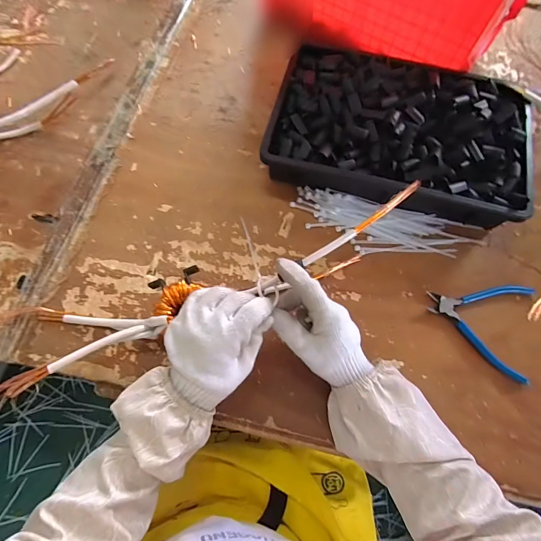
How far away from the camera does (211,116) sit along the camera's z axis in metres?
0.551

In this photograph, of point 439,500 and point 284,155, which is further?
point 284,155

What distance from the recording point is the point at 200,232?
47.5cm

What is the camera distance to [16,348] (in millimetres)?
404

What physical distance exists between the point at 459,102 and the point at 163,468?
58.9cm

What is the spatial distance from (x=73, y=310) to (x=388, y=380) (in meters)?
0.395

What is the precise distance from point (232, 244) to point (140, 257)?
12.9cm

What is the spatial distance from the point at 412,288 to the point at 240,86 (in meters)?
0.440

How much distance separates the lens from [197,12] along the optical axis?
2.099ft

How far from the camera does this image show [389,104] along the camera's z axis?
485 mm

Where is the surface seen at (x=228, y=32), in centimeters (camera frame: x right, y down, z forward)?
(-7.9, -44.5, 62.2)

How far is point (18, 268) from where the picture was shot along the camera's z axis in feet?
1.445

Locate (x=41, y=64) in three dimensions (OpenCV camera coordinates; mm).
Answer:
(-401, -361, 583)

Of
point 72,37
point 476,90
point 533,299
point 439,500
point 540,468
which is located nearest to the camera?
point 439,500

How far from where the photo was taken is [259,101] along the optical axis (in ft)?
1.836

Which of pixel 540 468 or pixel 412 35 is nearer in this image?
pixel 540 468

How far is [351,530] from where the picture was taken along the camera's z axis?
41.2cm

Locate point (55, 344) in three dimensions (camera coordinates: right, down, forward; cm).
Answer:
(-26.8, 9.3, 40.9)

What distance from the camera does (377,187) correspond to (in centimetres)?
45.7

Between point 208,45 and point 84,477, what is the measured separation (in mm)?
682

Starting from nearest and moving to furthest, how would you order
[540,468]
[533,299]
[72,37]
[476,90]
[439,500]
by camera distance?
[439,500], [540,468], [533,299], [476,90], [72,37]

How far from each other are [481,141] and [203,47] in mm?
497
